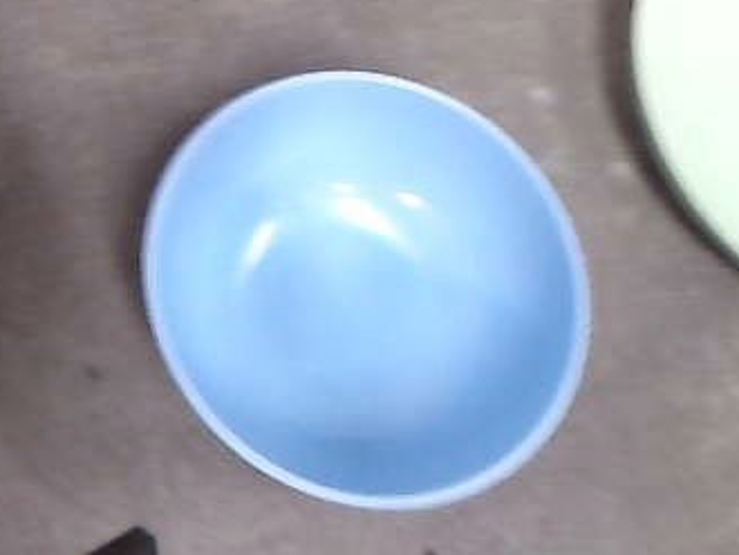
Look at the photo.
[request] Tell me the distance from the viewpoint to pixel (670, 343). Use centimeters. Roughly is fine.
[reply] It's roughly 39 cm from the lens.
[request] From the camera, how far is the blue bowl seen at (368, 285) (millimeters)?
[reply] It's roughly 356 mm from the lens.
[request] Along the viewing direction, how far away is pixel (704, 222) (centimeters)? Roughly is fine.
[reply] I'd estimate 39 cm.
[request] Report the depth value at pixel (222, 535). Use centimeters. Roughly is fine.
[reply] Looks like 33 cm.
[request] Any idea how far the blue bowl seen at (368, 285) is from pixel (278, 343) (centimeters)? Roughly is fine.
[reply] Around 4 cm.
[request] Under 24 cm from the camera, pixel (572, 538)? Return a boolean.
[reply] false
